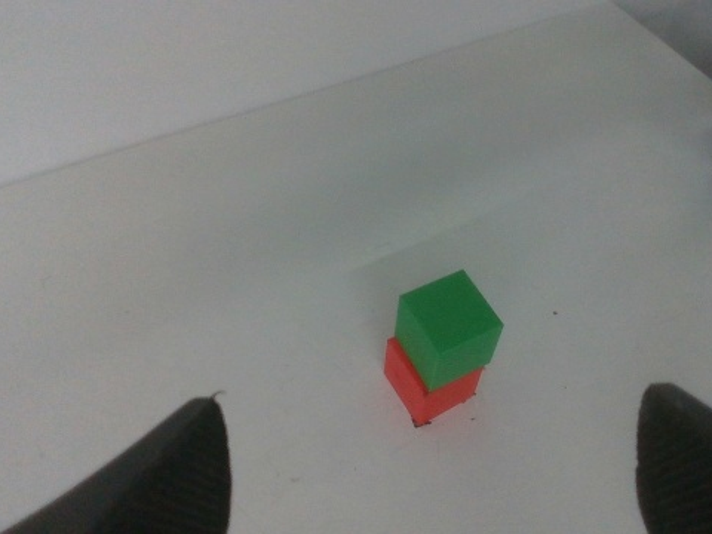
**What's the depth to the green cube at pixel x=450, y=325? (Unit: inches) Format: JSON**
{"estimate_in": 16.7}

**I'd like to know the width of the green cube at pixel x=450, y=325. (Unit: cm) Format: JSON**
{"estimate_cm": 6.4}

